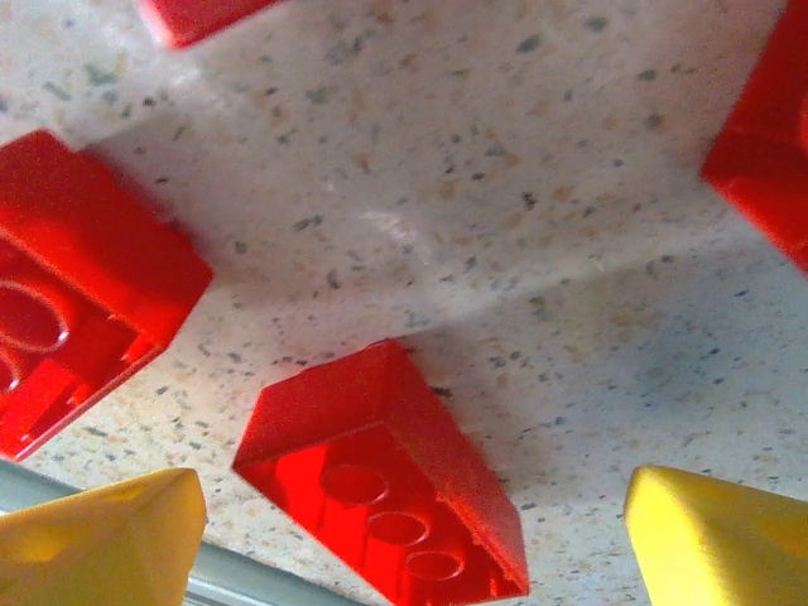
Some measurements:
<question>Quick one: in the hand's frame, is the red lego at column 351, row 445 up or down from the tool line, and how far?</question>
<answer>15 millimeters up</answer>
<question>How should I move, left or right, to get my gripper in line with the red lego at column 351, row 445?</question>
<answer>left</answer>
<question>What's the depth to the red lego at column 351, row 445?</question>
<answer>~83 millimeters</answer>
